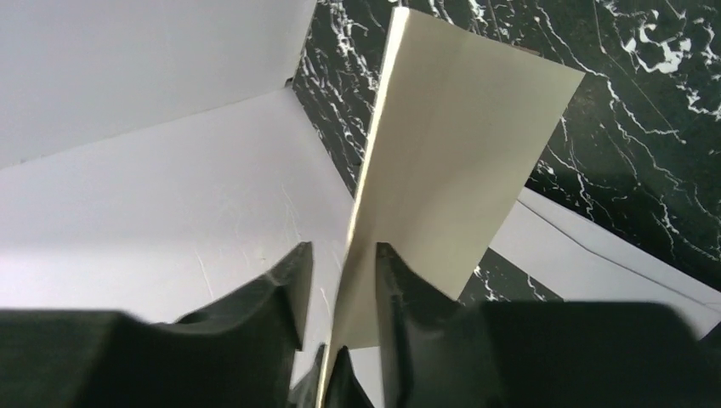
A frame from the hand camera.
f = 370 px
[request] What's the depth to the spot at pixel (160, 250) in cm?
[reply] About 67 centimeters
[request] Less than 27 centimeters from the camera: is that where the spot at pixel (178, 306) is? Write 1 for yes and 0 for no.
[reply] 0
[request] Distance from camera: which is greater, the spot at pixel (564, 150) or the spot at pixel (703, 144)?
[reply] The spot at pixel (564, 150)
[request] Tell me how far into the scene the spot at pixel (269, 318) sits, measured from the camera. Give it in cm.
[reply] About 7 centimeters
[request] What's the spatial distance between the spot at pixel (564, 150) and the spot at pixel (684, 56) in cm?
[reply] About 12 centimeters
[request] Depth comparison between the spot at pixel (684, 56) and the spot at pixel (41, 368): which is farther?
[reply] The spot at pixel (684, 56)
